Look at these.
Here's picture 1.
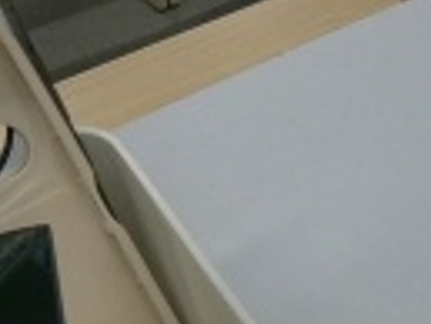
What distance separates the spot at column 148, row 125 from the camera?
16.5 in
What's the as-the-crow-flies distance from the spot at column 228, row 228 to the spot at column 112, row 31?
62.4 in
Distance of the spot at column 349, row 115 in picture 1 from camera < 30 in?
yes
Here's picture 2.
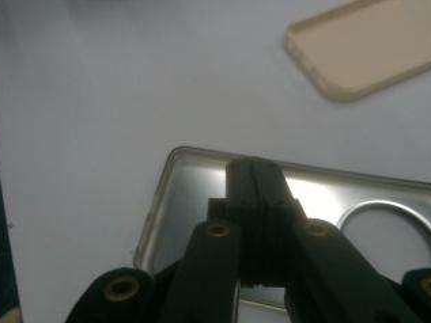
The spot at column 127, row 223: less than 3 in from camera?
no
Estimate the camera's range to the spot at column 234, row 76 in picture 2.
8.6 in
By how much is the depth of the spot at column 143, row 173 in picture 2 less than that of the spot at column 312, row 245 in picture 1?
5.8 in
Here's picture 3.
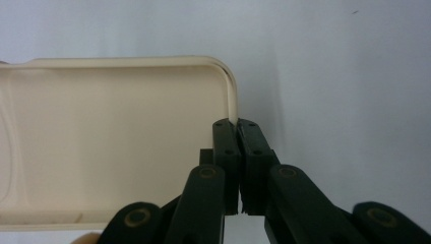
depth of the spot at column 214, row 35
6.2 in
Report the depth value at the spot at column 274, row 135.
5.5 in
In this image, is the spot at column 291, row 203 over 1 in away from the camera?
yes
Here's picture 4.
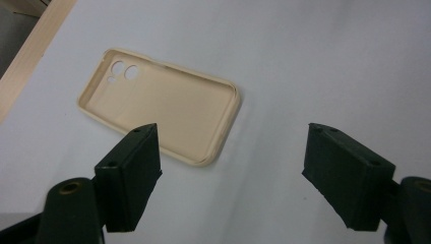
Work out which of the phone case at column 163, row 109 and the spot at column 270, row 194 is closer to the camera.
the spot at column 270, row 194
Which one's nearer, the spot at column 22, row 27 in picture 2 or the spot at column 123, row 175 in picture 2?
the spot at column 123, row 175 in picture 2
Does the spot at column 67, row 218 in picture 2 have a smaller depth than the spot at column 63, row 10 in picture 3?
yes
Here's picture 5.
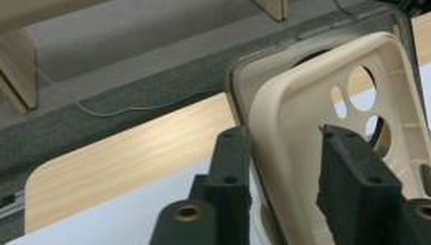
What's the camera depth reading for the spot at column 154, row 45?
72.0 in
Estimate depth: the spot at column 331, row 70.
4.4 in
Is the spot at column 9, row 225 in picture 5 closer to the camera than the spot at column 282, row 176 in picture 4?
no
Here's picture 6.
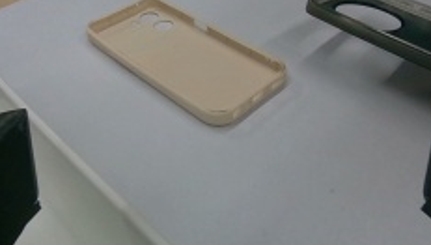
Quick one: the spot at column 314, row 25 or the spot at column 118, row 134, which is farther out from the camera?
the spot at column 314, row 25
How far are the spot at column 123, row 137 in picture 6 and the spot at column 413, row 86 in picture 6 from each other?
8.3 in
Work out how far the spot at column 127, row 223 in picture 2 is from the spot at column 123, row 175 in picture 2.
1.2 in
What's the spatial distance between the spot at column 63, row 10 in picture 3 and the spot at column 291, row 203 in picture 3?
10.5 in
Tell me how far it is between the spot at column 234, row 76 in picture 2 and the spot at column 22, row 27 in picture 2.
7.4 in
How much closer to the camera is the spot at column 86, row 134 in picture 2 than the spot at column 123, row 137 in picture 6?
2.5 in
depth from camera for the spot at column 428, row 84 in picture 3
4.4 in
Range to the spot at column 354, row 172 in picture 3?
4.8 in
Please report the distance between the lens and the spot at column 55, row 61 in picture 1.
70.9 in
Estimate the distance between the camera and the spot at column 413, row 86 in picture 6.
11.8 in
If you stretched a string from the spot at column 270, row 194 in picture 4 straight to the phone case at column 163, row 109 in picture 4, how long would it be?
4.9 in
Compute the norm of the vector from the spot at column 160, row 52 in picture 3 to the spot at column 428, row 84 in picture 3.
6.6 in
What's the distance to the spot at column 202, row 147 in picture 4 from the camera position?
7.6 in
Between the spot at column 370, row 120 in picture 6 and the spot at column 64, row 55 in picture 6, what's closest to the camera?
the spot at column 370, row 120 in picture 6
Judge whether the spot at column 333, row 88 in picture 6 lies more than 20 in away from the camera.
no
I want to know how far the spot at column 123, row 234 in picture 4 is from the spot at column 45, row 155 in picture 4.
5.2 in
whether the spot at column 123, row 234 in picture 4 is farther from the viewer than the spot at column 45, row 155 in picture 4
no
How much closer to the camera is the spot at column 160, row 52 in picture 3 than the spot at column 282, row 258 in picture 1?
6.1 in
